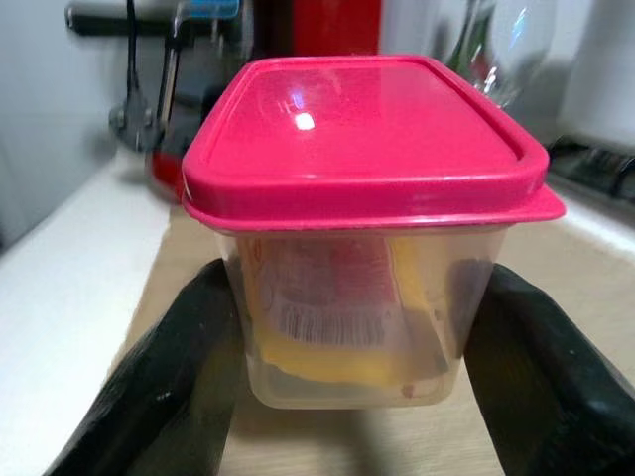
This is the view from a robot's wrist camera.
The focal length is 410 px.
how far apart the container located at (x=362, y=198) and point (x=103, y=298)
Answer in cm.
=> My estimate is 20.2 cm.
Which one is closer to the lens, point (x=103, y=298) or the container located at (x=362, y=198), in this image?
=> Looks like the container located at (x=362, y=198).
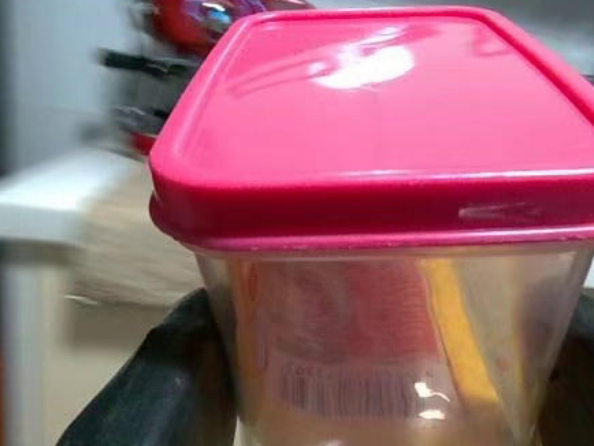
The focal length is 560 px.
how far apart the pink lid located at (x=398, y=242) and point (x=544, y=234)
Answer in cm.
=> My estimate is 1.6 cm.
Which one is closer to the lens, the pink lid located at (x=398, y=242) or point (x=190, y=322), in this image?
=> Looks like the pink lid located at (x=398, y=242).
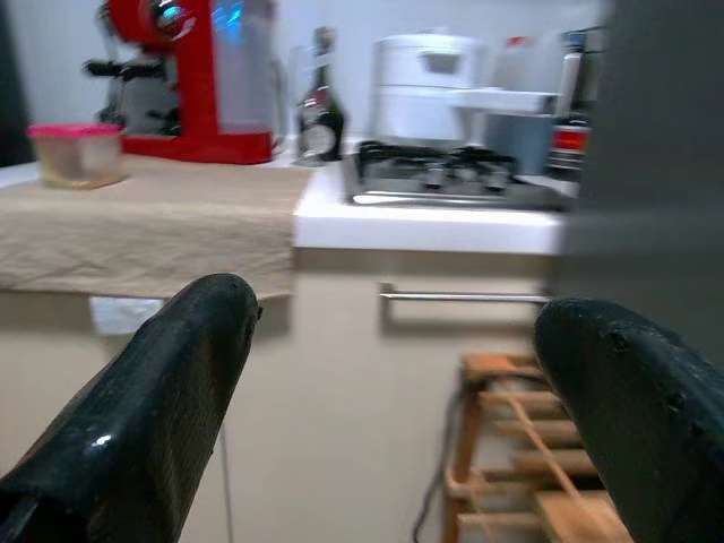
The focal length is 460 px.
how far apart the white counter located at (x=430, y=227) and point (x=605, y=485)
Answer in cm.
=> My estimate is 40.2 cm.
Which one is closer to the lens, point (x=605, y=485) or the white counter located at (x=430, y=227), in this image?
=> Looks like point (x=605, y=485).
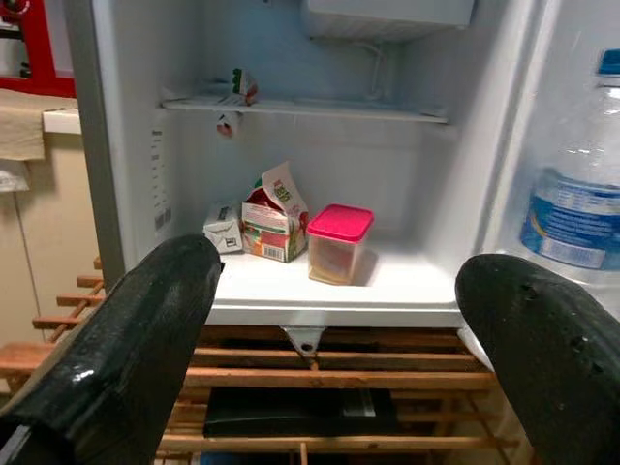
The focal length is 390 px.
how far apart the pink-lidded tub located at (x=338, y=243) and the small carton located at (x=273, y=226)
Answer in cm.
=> My estimate is 8.9 cm.
